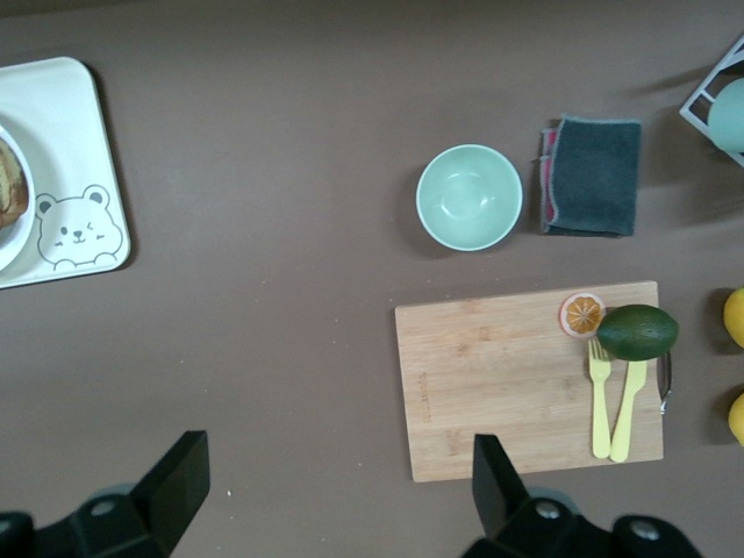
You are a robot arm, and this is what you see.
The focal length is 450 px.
Prompt: Tell me the sideways offset of the wooden cutting board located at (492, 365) relative to the end effector.
Response: right: 6.5 inches

Prompt: How far does the hand have to reach forward to get level with the wooden cutting board?
Response: 15.8 inches

